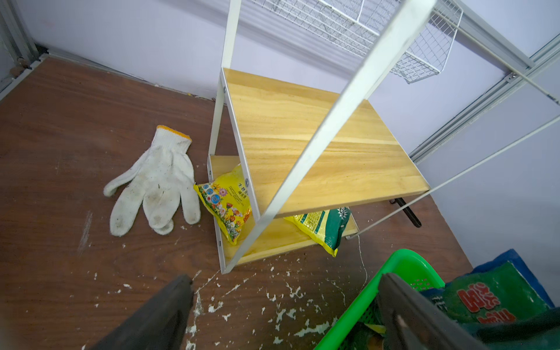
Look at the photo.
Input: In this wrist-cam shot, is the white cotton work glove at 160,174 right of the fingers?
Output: no
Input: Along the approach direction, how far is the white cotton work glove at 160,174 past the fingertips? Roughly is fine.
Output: 24 cm
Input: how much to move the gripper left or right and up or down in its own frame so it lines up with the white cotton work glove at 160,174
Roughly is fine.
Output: left: 21 cm, down: 7 cm
